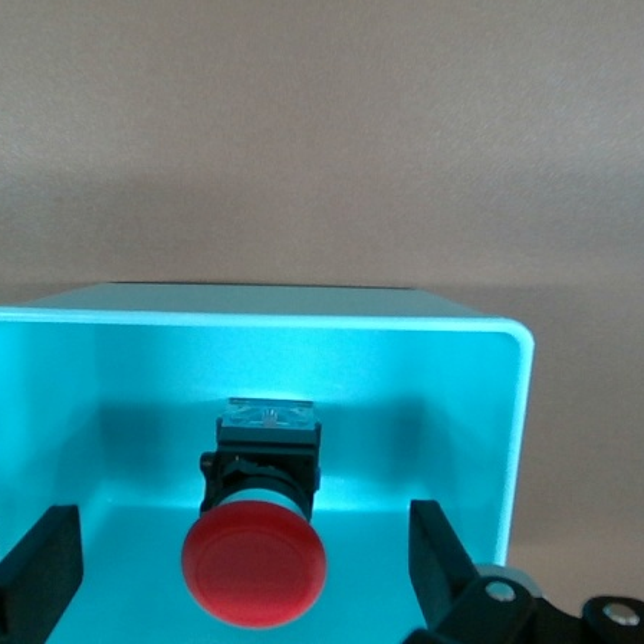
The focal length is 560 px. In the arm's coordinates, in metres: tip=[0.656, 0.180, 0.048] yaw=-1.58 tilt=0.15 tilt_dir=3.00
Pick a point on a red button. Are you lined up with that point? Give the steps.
Red button: pixel (253, 564)
Spot straight below the gripper: (248, 515)
Offset right in the picture ≈ 0.004 m
Offset up in the picture ≈ 0.002 m
Picture right, in the arm's axes = (cos(yaw), sin(yaw)) = (cos(-1.58), sin(-1.58)) = (-0.009, -1.000)
Picture up, in the arm's axes = (-sin(yaw), cos(yaw)) = (1.000, -0.009)
Move = offset right × picture right + offset up × picture up = 0.004 × (-0.009, -1.000) + 0.002 × (1.000, -0.009) = (0.002, -0.004) m
New position = tip + move = (0.656, 0.180) + (0.002, -0.004) = (0.658, 0.176) m
Distance to move = √(0.002² + (-0.004)²) = 0.004 m
Lined up (within 0.02 m)? 0.004 < 0.02, so yes
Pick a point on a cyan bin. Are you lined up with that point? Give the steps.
Cyan bin: pixel (250, 316)
Spot straight below the gripper: (248, 515)
Offset right in the picture ≈ 0.004 m
Offset up in the picture ≈ 0.064 m
Picture right, in the arm's axes = (cos(yaw), sin(yaw)) = (cos(-1.58), sin(-1.58)) = (-0.009, -1.000)
Picture up, in the arm's axes = (-sin(yaw), cos(yaw)) = (1.000, -0.009)
Move = offset right × picture right + offset up × picture up = 0.004 × (-0.009, -1.000) + 0.064 × (1.000, -0.009) = (0.064, -0.005) m
New position = tip + move = (0.656, 0.180) + (0.064, -0.005) = (0.720, 0.175) m
Distance to move = √(0.064² + (-0.005)²) = 0.064 m
Lined up (within 0.02 m)? 0.064 ≥ 0.02, so no
